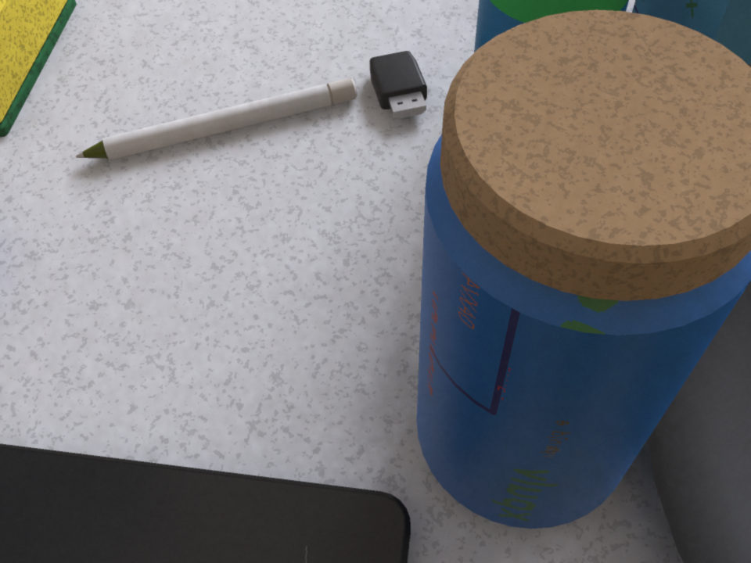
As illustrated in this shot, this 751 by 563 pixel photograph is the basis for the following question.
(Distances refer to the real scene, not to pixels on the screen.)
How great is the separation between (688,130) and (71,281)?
0.23 metres

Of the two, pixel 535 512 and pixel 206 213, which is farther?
pixel 206 213

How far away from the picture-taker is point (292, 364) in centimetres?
27.3

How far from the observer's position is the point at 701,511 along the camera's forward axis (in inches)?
8.91

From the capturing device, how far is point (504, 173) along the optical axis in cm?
13.5

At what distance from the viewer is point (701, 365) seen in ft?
0.83

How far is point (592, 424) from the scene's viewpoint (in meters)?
0.17

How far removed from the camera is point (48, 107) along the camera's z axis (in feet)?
1.13

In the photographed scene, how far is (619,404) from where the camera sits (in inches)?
6.50

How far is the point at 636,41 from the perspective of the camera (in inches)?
5.99

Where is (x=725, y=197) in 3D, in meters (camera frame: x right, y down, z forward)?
(0.057, -0.014, 0.131)

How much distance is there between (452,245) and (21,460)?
169 millimetres

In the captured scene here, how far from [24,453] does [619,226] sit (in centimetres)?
20.0

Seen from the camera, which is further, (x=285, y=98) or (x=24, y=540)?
(x=285, y=98)

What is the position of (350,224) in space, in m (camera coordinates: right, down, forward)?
(-0.009, -0.022, 0.306)

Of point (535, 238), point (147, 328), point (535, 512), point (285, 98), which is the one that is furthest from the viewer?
point (285, 98)

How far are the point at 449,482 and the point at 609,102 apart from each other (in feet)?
0.42

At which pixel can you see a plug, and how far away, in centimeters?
[399, 84], 33.3 centimeters
